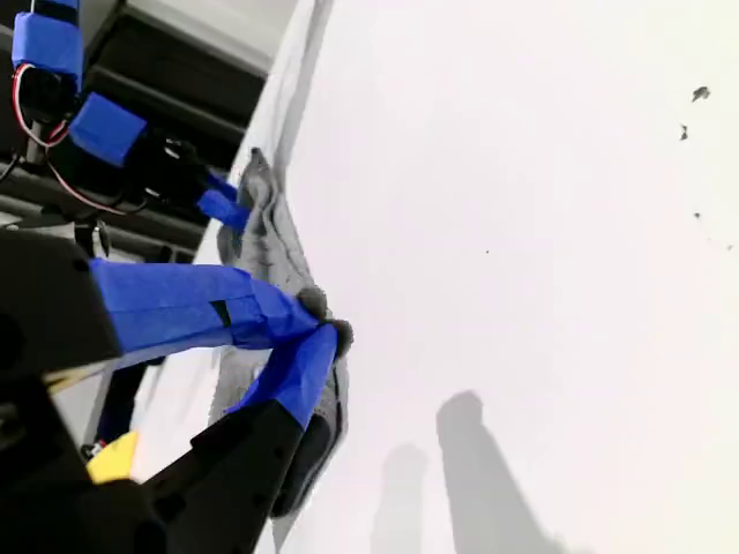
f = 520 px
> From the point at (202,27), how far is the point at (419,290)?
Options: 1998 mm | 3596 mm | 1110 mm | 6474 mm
1998 mm
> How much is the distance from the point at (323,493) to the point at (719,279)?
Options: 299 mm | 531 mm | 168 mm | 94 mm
168 mm
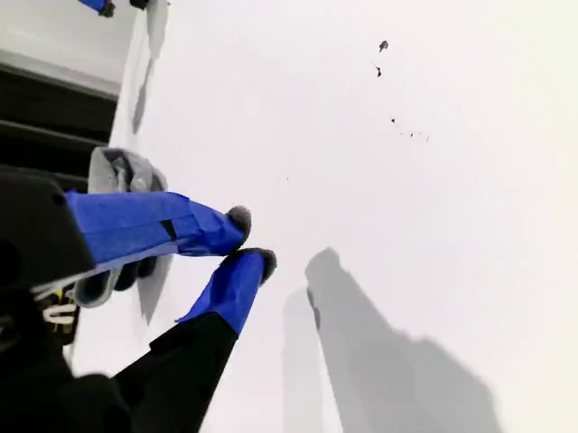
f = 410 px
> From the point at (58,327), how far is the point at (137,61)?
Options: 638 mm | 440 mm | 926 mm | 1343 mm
638 mm
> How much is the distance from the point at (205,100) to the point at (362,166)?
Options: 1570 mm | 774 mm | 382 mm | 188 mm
188 mm
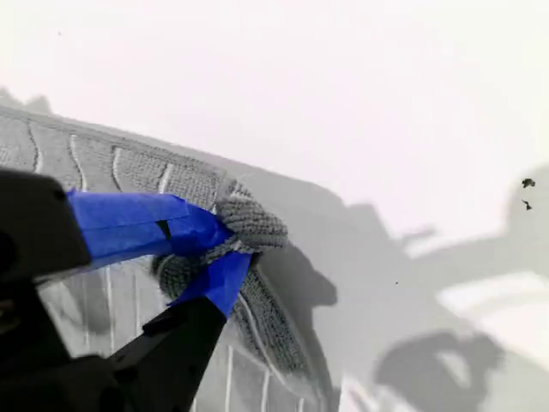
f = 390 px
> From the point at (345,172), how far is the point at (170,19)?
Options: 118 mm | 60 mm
118 mm
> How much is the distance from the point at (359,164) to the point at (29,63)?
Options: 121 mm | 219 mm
219 mm
